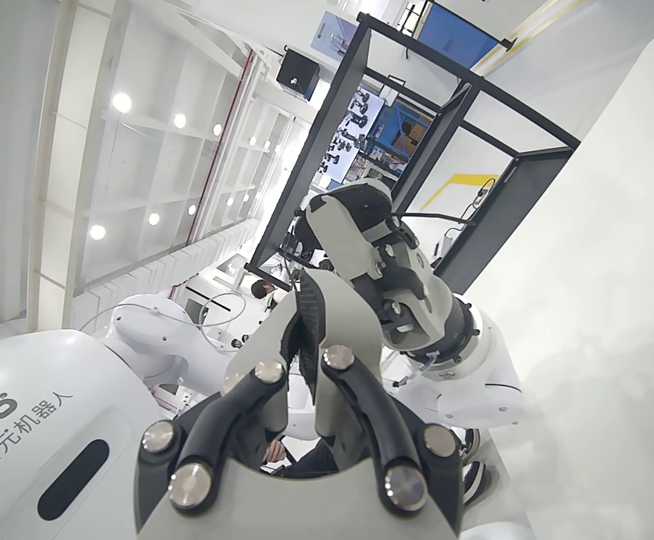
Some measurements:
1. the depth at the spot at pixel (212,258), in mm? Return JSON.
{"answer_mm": 4900}
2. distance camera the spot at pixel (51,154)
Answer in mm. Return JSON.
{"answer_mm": 2243}
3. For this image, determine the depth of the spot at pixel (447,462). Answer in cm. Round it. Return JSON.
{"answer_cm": 7}
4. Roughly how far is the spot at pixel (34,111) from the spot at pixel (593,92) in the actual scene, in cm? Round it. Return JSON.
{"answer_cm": 390}
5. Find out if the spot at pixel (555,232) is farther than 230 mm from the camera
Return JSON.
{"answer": true}
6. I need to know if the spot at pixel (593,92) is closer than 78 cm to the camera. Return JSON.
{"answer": false}
